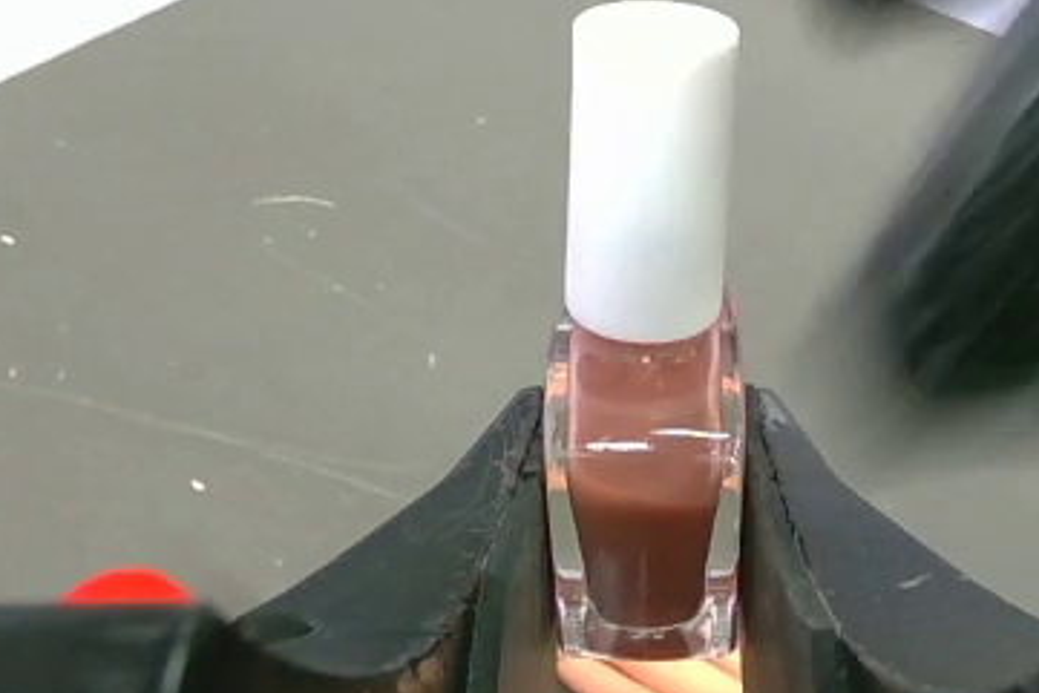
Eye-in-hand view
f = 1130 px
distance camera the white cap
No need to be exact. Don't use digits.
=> Ten centimetres.
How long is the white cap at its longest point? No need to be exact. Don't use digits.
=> Three centimetres.
